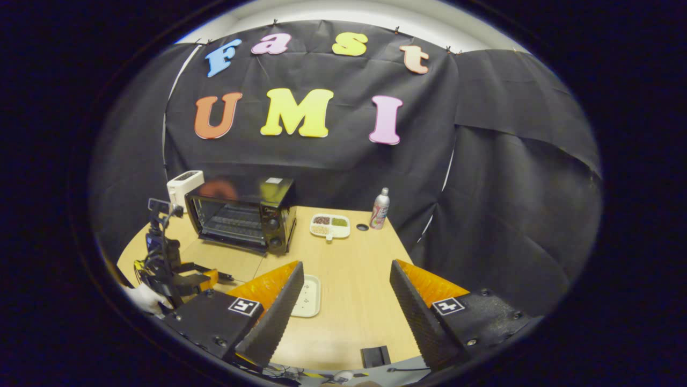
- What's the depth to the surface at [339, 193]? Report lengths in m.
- 0.917 m
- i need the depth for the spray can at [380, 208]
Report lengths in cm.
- 70.6 cm
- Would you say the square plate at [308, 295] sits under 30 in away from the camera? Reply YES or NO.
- YES
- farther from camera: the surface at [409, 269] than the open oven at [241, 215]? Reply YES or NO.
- NO
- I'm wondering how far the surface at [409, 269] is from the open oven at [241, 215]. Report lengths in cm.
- 66.2 cm
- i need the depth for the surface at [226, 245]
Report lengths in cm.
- 47.7 cm
